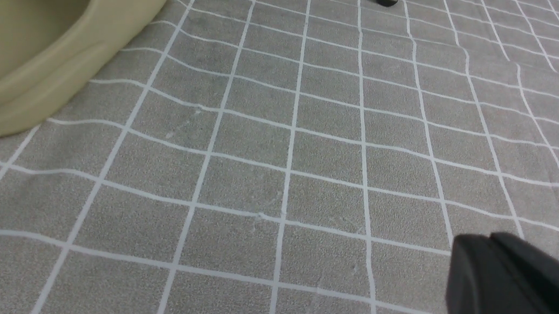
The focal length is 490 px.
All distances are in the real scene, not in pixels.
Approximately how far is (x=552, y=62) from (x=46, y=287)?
0.418m

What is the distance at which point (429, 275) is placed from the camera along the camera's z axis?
23.3 cm

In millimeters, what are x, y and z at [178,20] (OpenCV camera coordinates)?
(-71, -96, 345)

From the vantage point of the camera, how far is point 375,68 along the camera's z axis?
1.163ft

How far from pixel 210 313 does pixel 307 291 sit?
0.044 m

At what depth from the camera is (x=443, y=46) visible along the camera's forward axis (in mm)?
401

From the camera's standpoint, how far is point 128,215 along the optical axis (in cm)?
22.1

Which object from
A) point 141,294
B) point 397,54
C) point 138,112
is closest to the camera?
point 141,294

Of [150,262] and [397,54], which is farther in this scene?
[397,54]

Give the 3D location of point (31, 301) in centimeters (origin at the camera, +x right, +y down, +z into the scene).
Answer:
(-9.3, 5.4, 18.5)

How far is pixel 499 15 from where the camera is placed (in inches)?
18.39

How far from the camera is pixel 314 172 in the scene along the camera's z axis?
265 mm

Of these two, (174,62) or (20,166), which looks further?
(174,62)

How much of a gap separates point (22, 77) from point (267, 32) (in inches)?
7.07

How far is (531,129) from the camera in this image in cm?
34.0

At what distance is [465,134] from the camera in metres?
0.320

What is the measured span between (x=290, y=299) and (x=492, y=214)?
0.133m

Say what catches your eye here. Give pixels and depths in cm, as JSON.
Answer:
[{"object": "olive slippers", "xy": [27, 36], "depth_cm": 28.6}]
